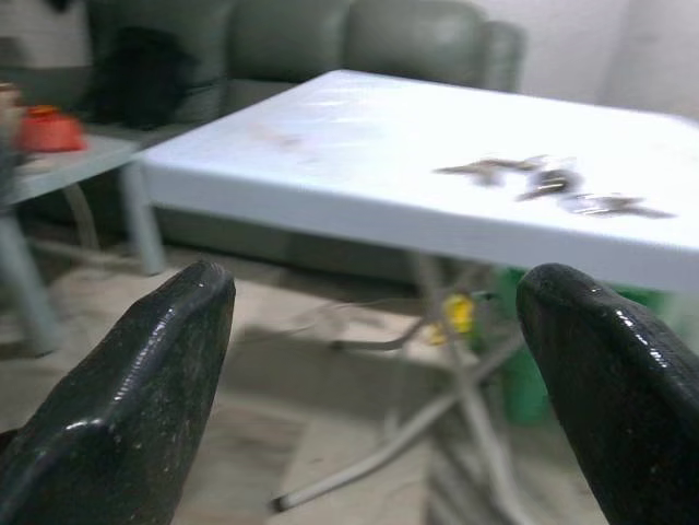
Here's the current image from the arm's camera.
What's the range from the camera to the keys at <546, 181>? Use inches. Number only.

16.7

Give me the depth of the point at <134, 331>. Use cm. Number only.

6.8

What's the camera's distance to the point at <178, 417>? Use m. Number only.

0.069

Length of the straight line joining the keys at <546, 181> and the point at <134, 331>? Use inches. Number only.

16.8

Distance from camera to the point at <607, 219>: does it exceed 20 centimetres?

yes

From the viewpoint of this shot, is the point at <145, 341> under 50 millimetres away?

no

